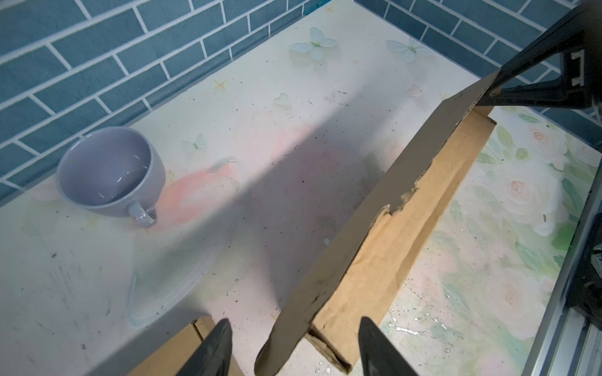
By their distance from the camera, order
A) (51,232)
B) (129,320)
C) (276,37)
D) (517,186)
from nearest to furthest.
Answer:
1. (129,320)
2. (51,232)
3. (517,186)
4. (276,37)

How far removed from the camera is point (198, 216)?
34.3cm

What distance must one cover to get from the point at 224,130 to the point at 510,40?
66.7cm

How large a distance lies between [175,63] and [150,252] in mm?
349

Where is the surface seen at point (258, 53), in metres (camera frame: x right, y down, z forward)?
(-0.080, -0.332, 0.493)

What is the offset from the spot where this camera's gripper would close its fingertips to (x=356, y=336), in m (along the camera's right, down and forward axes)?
(0.042, 0.028, 0.042)

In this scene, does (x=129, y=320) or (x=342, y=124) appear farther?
(x=342, y=124)

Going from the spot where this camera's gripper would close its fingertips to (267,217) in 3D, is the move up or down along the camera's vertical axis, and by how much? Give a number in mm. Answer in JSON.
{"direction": "up", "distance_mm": 32}

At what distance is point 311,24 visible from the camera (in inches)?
21.40

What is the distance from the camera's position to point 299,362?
279mm

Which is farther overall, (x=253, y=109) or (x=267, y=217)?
(x=253, y=109)

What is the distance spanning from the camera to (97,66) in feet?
1.117

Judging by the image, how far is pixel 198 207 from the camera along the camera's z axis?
349 millimetres

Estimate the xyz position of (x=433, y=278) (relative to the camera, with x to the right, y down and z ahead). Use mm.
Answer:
(220, 106, 328)

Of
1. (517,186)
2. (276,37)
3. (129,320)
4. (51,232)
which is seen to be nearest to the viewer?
(129,320)

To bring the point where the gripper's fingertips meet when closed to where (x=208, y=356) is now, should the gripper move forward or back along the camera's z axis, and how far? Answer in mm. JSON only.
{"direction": "back", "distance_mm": 23}

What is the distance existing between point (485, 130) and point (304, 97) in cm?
32.0

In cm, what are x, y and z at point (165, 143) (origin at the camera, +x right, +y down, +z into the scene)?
(-23.5, -10.7, 39.1)

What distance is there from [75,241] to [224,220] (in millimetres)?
221

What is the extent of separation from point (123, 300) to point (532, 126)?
0.825 meters

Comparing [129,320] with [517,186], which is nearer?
[129,320]

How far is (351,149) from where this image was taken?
407mm

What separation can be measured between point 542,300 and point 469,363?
0.161 metres

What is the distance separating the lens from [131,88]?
1.302 ft

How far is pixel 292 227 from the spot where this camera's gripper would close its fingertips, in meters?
0.252

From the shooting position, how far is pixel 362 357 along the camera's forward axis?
8.5cm

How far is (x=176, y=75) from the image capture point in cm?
44.1
